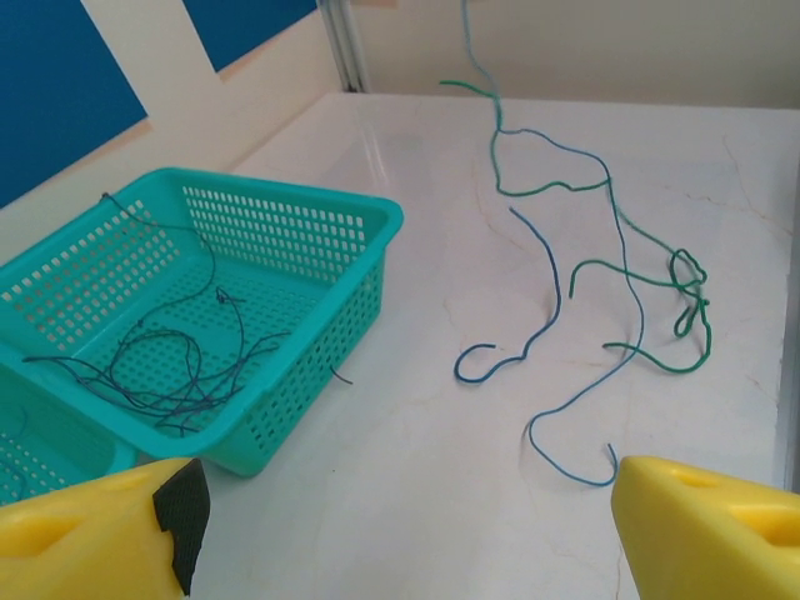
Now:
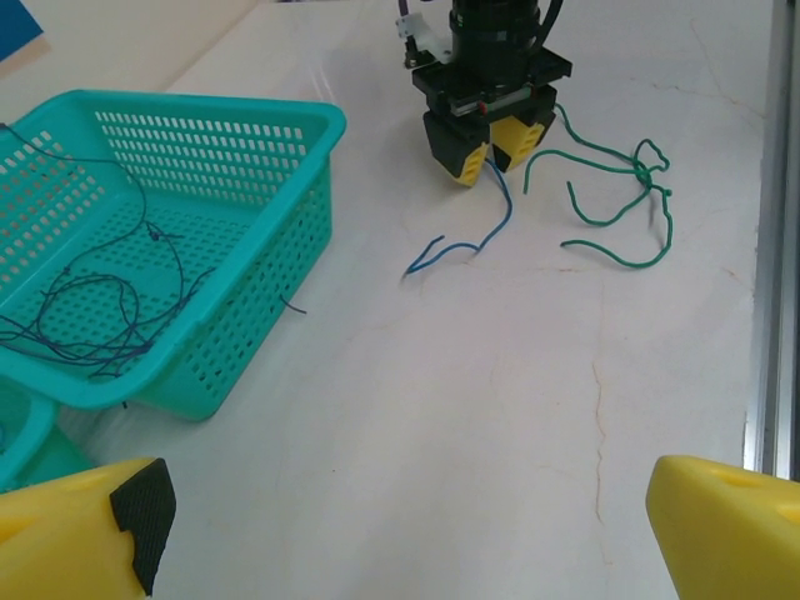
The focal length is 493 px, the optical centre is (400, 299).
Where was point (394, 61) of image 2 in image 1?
[445, 157]
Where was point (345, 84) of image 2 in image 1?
[401, 172]
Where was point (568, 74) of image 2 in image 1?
moved
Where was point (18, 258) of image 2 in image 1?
[100, 308]
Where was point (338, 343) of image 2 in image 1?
[379, 414]
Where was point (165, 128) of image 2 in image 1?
[242, 205]
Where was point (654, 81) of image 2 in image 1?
[687, 192]
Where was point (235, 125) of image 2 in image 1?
[304, 210]
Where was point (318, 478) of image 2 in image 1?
[352, 543]
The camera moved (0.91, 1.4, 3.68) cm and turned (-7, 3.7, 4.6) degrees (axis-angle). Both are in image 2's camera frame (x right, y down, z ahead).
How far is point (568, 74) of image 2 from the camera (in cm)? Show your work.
Same point in image 1: it moved, so can't triangulate
Estimated depth ≈ 35.7 cm
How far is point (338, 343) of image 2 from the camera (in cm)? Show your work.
Same point in image 1: (379, 414)
Lens distortion: small
Without the rotation = (379, 414) rotated by (7, -3.7, -4.6) degrees = (355, 355)
Shift in x = 355 - 338 = 17 px
Pixels from centre = 355 - 400 = -45 px
Depth = (focal length × move right - pixels from centre × move ahead) / shift = (493 × 0.91 - (-45) × 3.68) / 17 = (448.63 - (-165.6)) / 17 = 614.23 / 17 = 36.1 cm
